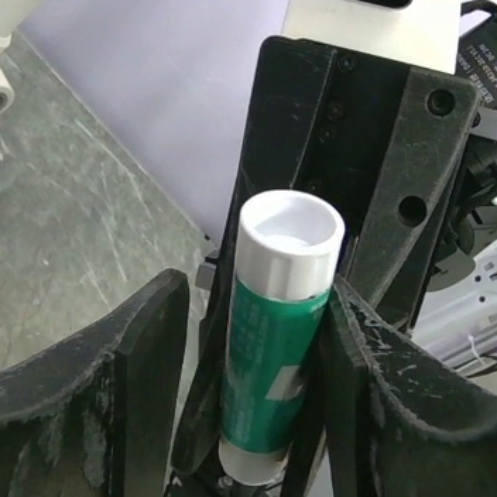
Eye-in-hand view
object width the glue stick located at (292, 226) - 0.016 meters
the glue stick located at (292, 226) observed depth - 0.113 meters
